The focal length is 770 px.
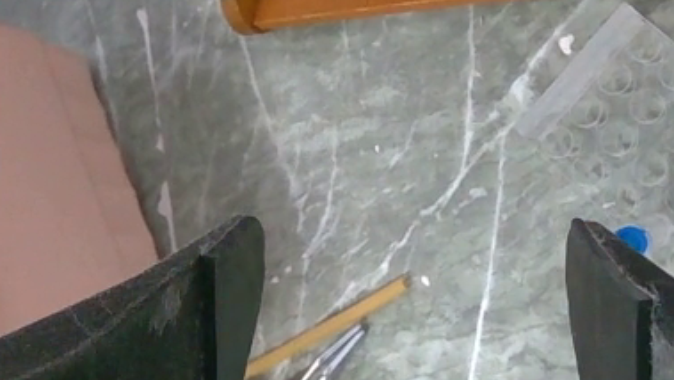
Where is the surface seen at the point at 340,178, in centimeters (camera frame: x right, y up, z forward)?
(0.3, 0.7, 43.1)

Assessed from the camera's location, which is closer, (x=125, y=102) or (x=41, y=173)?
(x=41, y=173)

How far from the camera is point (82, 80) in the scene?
49.4 centimetres

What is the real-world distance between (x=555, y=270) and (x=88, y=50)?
338 mm

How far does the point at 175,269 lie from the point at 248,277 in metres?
0.030

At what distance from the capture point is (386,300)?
16.24 inches

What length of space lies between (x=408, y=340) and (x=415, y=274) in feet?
0.114

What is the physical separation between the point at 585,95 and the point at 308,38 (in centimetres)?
16.5

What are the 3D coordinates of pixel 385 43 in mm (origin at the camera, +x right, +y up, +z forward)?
(27, 80, 418)

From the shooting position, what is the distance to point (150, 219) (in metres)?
0.498

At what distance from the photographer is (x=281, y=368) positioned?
0.449m

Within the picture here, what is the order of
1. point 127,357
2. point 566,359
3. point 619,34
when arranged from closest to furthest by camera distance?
point 127,357 < point 619,34 < point 566,359

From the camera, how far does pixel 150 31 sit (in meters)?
0.502

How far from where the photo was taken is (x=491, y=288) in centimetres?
38.7

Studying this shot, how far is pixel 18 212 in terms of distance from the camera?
392 mm

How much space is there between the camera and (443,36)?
40.1cm

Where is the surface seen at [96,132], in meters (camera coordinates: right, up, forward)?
(-0.141, 0.035, 0.483)

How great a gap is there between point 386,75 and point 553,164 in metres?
0.105

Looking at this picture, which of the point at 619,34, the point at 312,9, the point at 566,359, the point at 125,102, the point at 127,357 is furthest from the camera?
the point at 125,102

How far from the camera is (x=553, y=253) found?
0.370 m

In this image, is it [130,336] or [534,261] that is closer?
[130,336]

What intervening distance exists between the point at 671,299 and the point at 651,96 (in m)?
0.277
